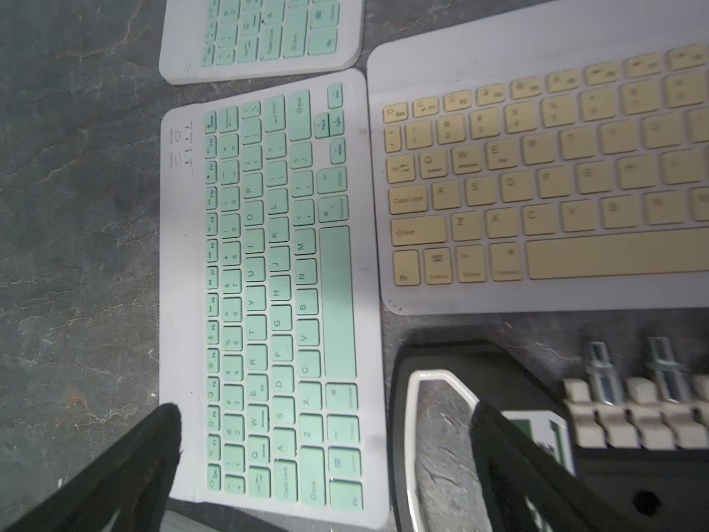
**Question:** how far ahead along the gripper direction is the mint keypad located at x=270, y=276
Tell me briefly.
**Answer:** About 11.0 centimeters.

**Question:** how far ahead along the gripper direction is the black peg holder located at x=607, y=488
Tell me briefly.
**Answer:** About 1.6 centimeters.

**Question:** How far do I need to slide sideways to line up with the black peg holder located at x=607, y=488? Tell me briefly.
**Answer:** It's 12.7 centimeters to the right.

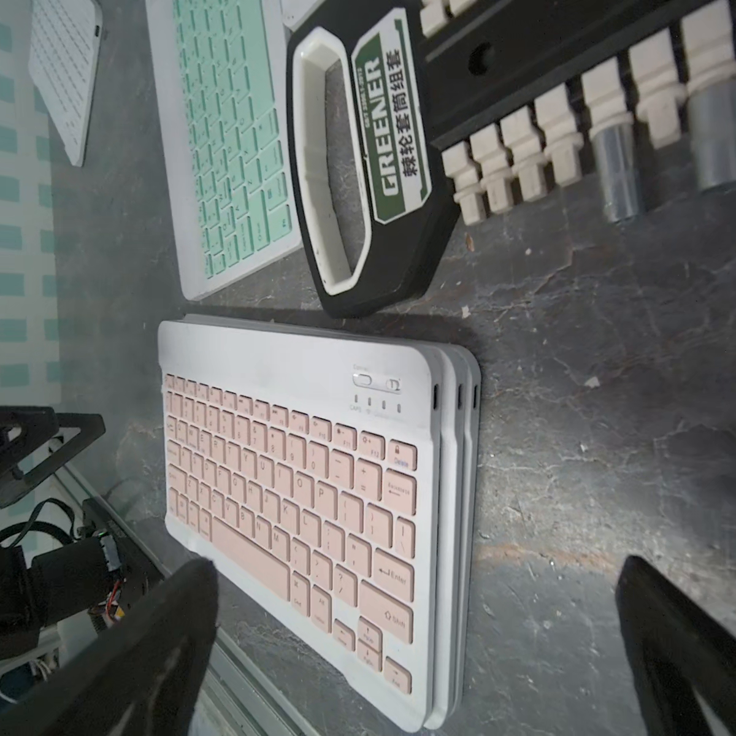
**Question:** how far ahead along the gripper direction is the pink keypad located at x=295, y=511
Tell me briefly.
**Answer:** About 9.1 centimeters.

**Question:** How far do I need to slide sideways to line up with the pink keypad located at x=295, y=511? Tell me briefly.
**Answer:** It's 6.3 centimeters to the left.

